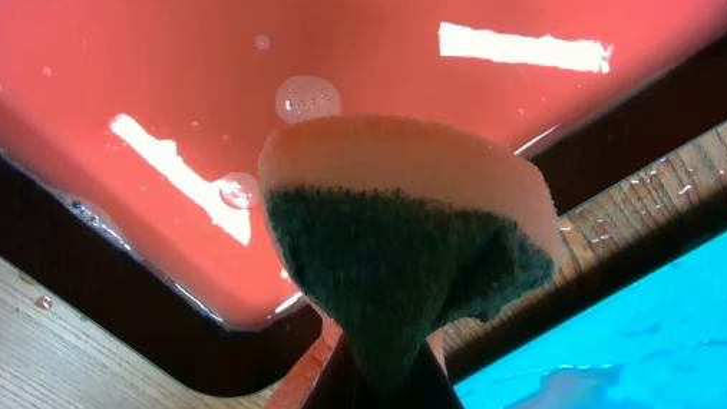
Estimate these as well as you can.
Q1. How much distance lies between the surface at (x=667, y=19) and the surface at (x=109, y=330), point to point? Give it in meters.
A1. 0.236 meters

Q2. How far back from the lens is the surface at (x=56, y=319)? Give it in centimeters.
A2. 24.3 centimeters

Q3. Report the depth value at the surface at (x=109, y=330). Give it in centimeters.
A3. 18.6 centimeters

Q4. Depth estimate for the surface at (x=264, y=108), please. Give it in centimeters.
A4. 17.7 centimeters

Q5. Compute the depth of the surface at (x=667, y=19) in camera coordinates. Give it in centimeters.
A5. 15.5 centimeters

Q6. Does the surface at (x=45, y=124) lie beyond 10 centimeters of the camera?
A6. Yep

